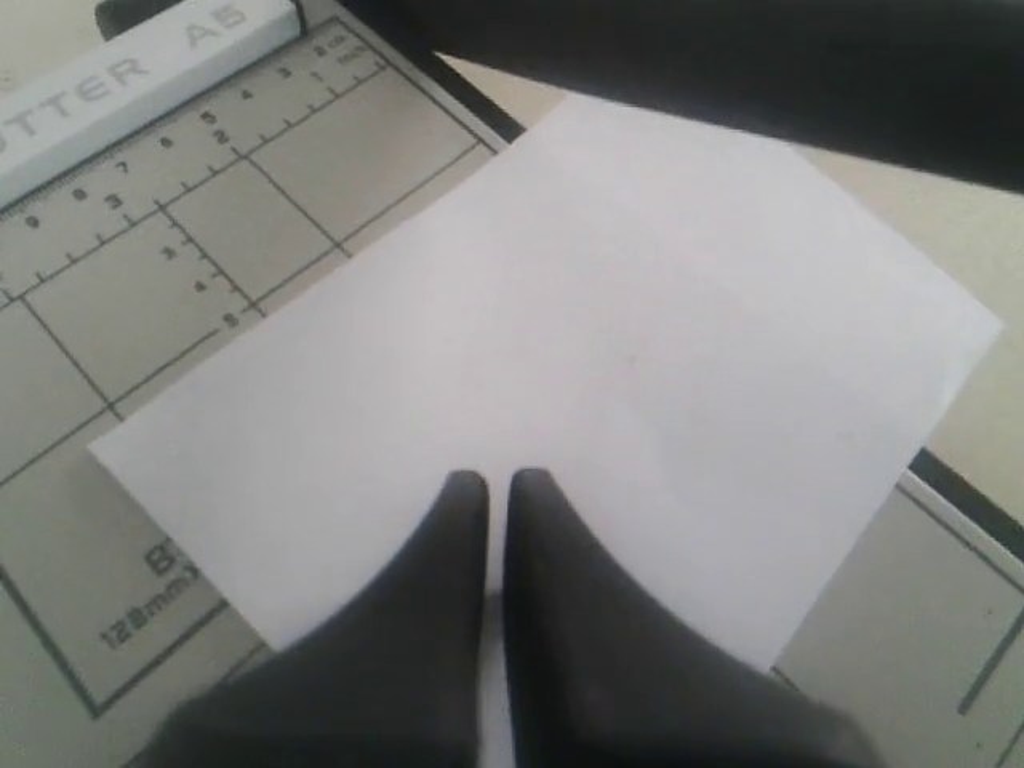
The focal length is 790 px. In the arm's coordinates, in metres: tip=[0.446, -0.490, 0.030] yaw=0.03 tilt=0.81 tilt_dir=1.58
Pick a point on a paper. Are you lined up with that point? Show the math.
Paper: at (560, 336)
Going straight down, the gripper lands at: (516, 575)
Offset right in the picture ~ 0.008 m
Offset up in the picture ~ 0.046 m
Picture right, in the arm's axes = (cos(yaw), sin(yaw)) = (cos(0.03), sin(0.03)) = (1.000, 0.030)
Picture up, in the arm's axes = (-sin(yaw), cos(yaw)) = (-0.030, 1.000)
Move = offset right * picture right + offset up * picture up = 0.008 * (1.000, 0.030) + 0.046 * (-0.030, 1.000) = (0.007, 0.046) m
Target = tip + move = (0.446, -0.490) + (0.007, 0.046) = (0.453, -0.444) m
Distance to move = sqrt(0.007**2 + 0.046**2) = 0.047 m
Lined up (within 0.02 m)? 0.047 >= 0.02, so no
